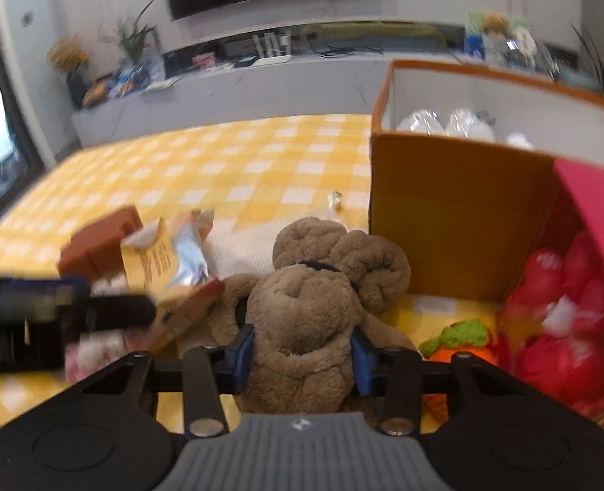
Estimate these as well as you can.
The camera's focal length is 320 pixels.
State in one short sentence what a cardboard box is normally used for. It is normally used for storing or carrying things.
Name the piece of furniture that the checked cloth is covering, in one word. Table
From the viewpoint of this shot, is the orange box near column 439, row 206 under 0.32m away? Yes.
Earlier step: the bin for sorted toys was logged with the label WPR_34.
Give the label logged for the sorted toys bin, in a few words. The label is WPR_34.
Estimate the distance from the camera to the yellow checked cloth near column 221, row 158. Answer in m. 0.381m.
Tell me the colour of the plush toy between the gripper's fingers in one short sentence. The plush toy is brown.
